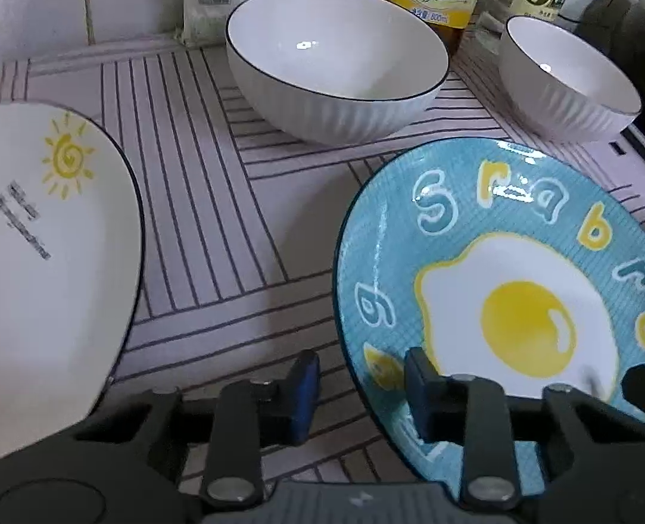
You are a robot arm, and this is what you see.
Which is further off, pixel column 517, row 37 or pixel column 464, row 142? pixel column 517, row 37
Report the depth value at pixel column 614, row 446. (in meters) 0.060 m
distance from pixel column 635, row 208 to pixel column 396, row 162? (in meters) 0.214 m
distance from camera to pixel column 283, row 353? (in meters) 0.174 m
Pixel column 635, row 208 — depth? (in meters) 0.272 m
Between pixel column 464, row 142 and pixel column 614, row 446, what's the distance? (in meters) 0.182 m
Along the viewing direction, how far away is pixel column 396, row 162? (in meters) 0.197 m
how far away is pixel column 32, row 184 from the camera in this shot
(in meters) 0.185 m
